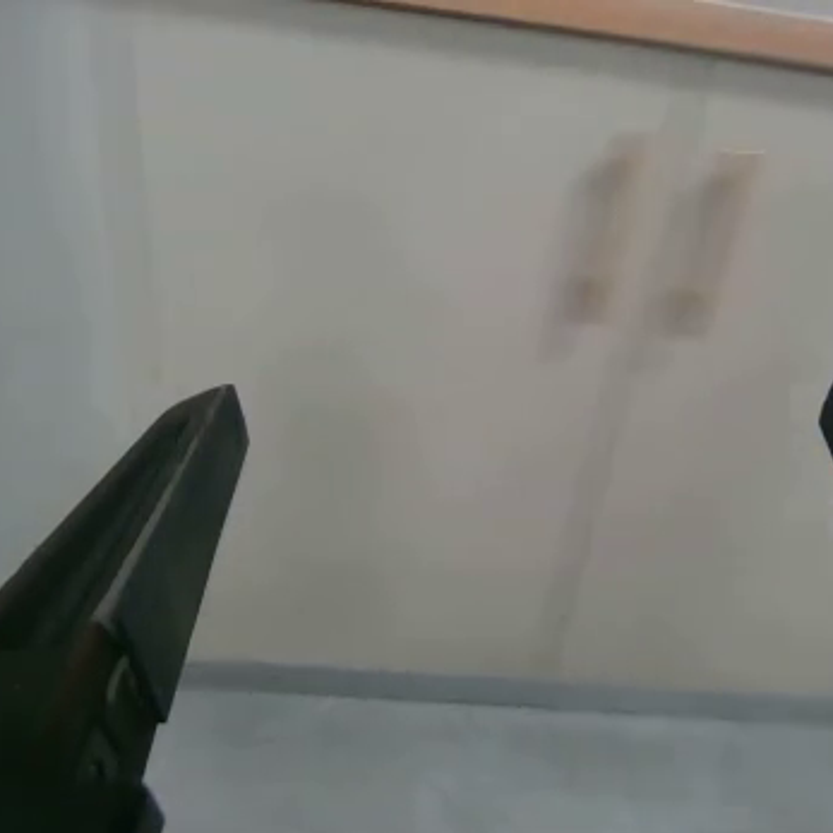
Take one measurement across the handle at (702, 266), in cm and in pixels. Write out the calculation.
Real span ≈ 14.0 cm
Edges: (682, 335), (738, 151)
Apparent span = √((738 − 682)² + (335 − 151)²) = 192 px
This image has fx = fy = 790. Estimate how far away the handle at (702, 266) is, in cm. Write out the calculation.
Depth = focal length × real span / apparent span = 790 × 14.0 / 192 = 57.6 cm
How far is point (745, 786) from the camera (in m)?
0.90
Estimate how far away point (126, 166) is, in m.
0.53
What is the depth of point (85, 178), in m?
0.54
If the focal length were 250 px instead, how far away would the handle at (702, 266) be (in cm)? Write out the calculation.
Depth = focal length × real span / apparent span = 250 × 14.0 / 192 = 18.2 cm
